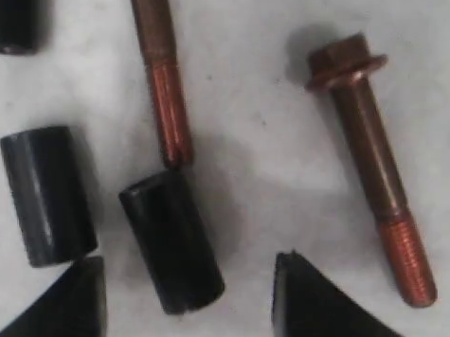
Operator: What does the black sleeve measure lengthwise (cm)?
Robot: about 3.7 centimeters
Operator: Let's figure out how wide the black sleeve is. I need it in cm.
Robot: about 1.8 centimeters
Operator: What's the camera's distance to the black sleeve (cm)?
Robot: about 12.3 centimeters
